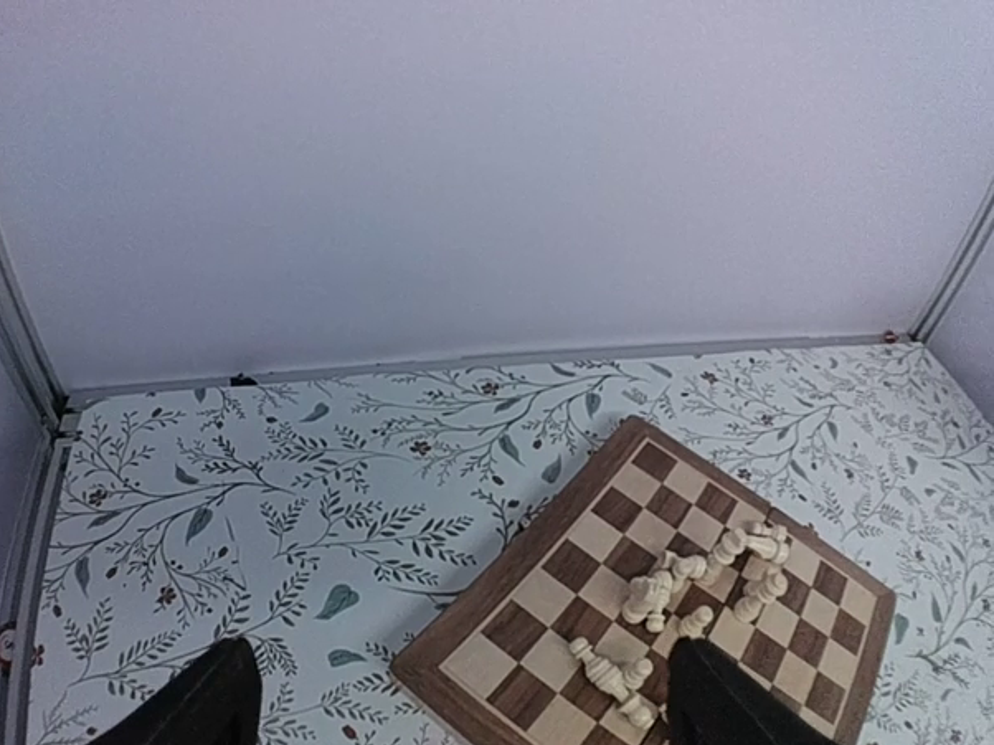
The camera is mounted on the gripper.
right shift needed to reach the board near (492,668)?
yes
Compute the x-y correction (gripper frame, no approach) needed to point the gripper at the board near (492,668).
right 1.7 centimeters and down 18.7 centimeters
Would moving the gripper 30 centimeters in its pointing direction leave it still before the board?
no
